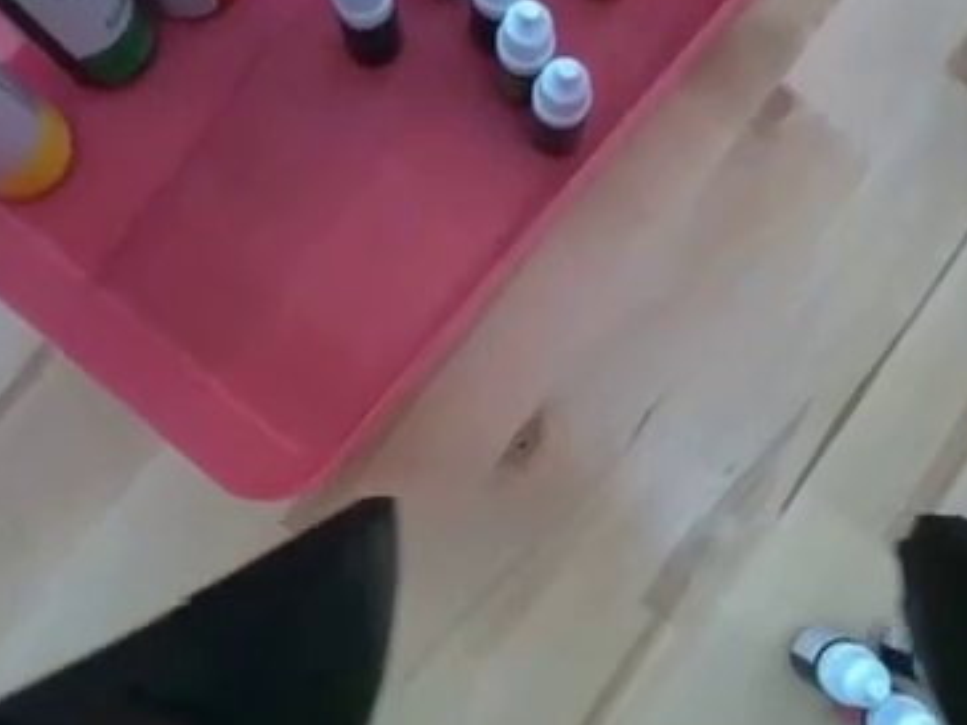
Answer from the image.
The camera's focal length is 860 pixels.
the small dark food coloring bottle at pixel 365,1 offset left or right: Left: 7.4 centimeters.
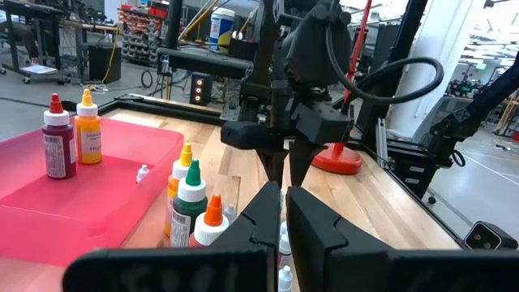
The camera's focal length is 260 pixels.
the bottle at pixel 57,129 offset left or right: Left: 29.9 centimeters.
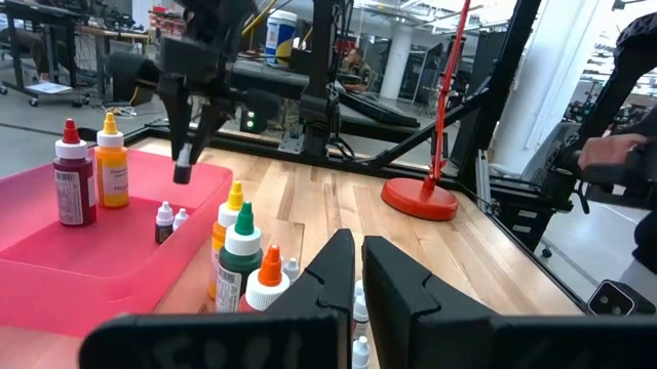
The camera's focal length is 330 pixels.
the orange-bodied bottle at pixel 229,220 offset left or right: Left: 9.9 centimeters.
